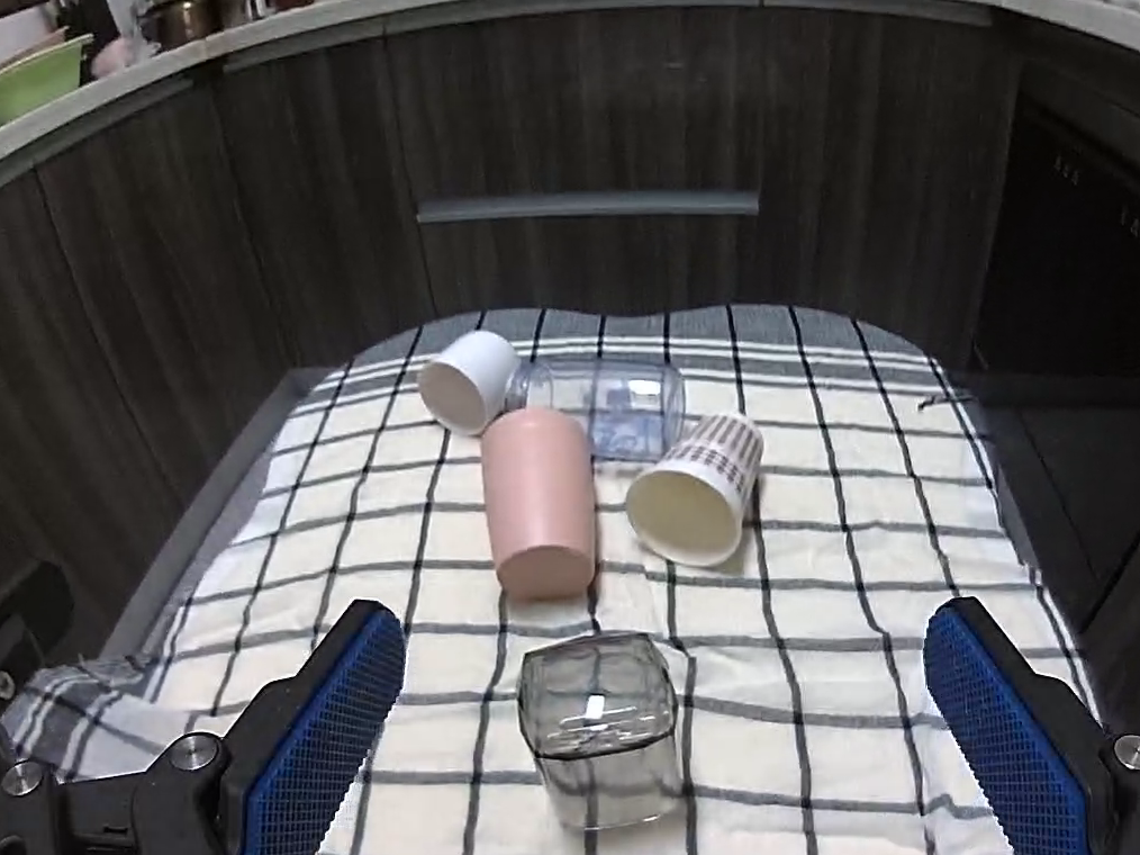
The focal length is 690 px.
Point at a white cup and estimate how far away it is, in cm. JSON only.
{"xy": [462, 386], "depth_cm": 52.0}
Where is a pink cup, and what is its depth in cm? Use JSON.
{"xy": [531, 451], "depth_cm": 43.0}
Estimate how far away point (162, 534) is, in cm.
96.3
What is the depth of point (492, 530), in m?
0.411
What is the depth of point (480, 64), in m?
0.981
